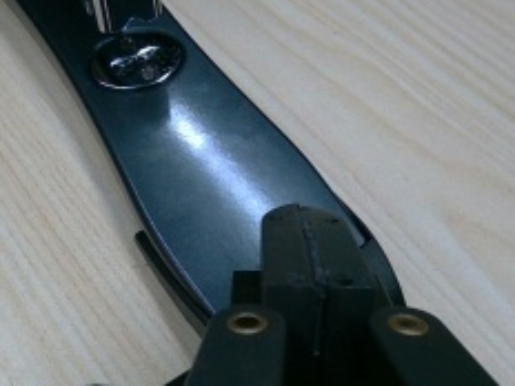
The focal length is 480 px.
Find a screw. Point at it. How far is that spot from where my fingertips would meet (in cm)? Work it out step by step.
Where the fingertips would meet: pixel (294, 247), depth: about 11.2 cm
Screw: pixel (136, 61), depth: about 14.7 cm
Ahead = object depth - fingertip depth = 14.7 - 11.2 = 3.5 cm
Right of the fingertips: about -4.6 cm
Down from the fingertips: about -5.5 cm
Total distance = sqrt(ahead^2 + right^2 + down^2) = sqrt(3.5^2 + (-4.6)^2 + (-5.5)^2) = 8.0 cm
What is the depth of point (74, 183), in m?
0.138
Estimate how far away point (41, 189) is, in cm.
13.6
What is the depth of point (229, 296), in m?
0.094
